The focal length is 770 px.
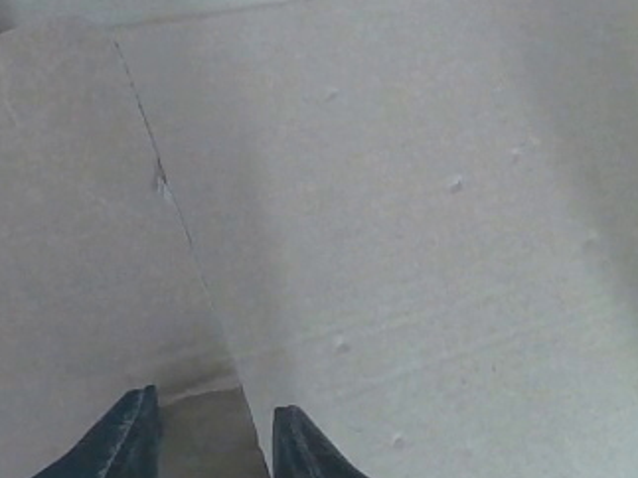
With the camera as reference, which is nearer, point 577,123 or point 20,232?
point 20,232

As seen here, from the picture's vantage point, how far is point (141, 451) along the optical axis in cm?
11.6

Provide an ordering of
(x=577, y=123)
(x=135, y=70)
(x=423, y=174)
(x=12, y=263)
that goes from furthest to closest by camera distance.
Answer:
(x=577, y=123) > (x=423, y=174) > (x=135, y=70) > (x=12, y=263)

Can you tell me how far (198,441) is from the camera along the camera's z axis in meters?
0.16

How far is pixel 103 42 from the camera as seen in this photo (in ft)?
0.59

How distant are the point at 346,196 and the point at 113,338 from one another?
7.5cm

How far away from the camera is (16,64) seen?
0.17 meters

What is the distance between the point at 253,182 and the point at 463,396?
8.4 cm

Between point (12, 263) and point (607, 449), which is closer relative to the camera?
point (12, 263)

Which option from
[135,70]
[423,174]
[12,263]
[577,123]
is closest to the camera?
[12,263]

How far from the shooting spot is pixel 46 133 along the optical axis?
0.17 m

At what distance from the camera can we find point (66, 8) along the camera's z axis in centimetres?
17.8

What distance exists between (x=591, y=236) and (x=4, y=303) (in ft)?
0.56

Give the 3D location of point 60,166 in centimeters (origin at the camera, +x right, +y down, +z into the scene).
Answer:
(-5.9, -1.6, 17.2)

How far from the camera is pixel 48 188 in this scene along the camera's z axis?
170 millimetres

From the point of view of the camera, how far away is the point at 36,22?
0.571 feet

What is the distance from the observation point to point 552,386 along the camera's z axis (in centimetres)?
23.2

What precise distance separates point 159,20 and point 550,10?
4.72 inches

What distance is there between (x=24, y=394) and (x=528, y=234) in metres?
0.15

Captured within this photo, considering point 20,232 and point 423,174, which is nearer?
point 20,232

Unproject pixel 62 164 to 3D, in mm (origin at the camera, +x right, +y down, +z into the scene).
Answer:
(-58, -17, 172)

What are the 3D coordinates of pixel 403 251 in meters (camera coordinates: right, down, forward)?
(0.023, 0.004, 0.217)

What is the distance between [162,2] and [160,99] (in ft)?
0.08
